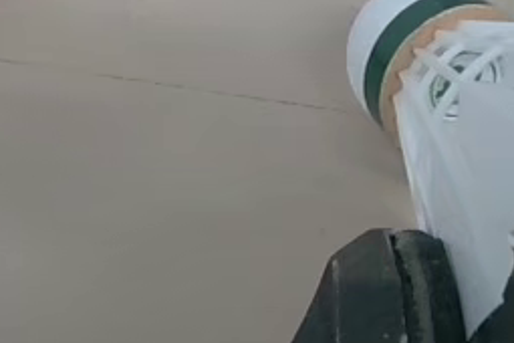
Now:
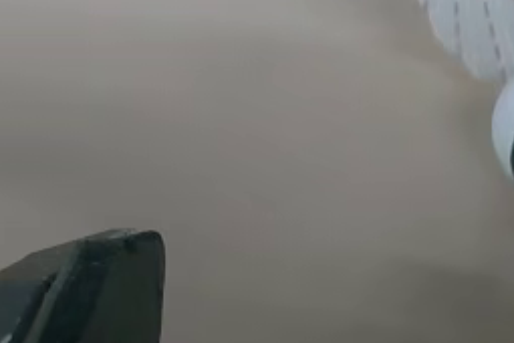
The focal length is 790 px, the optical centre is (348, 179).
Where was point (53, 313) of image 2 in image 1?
on the gripper
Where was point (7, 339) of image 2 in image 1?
on the gripper
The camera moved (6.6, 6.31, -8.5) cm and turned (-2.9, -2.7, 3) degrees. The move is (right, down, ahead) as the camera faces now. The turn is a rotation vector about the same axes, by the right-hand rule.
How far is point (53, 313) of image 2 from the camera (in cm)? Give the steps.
Same point in image 1: it moves with the camera, so can't triangulate
Depth ≈ 6.8 cm
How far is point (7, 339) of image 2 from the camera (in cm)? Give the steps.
Same point in image 1: it moves with the camera, so can't triangulate
Depth ≈ 6.5 cm
